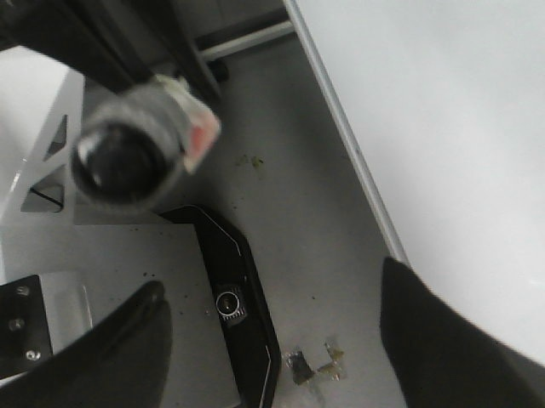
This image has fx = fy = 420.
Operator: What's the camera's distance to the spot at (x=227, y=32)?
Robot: Approx. 1.162 m
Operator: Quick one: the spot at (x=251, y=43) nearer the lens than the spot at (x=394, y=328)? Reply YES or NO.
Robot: NO
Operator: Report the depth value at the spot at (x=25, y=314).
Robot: Approx. 0.338 m
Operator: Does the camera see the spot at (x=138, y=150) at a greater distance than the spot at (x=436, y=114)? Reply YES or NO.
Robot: NO
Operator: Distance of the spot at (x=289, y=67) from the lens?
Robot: Approx. 1.221 m
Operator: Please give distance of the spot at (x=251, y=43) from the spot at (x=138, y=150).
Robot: Approx. 1.175 m
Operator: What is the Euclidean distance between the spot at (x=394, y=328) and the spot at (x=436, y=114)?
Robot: Approx. 0.295 m
